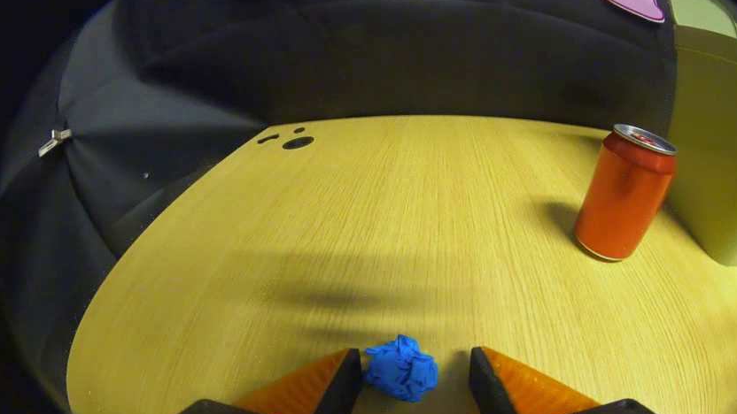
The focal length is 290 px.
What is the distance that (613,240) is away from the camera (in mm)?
154

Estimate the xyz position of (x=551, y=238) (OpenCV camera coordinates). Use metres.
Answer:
(0.157, 0.027, 0.207)

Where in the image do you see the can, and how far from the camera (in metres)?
(625, 193), 0.135 metres

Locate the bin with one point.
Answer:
(733, 166)

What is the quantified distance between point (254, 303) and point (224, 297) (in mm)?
31

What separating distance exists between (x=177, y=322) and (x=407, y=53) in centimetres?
49.5

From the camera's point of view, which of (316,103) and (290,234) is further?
(316,103)

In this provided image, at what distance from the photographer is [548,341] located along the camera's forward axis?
0.129m

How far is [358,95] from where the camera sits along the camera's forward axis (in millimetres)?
482

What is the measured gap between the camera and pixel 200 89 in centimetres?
46.8

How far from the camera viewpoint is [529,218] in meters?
0.235

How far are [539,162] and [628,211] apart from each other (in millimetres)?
211

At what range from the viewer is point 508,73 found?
39.1 centimetres

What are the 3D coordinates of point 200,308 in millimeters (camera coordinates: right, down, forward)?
(-138, 85, 185)

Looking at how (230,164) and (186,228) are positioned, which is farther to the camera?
(230,164)

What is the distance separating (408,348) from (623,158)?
0.195 m

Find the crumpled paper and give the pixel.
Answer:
[401, 368]

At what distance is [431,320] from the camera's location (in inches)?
6.25

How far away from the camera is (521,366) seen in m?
0.095
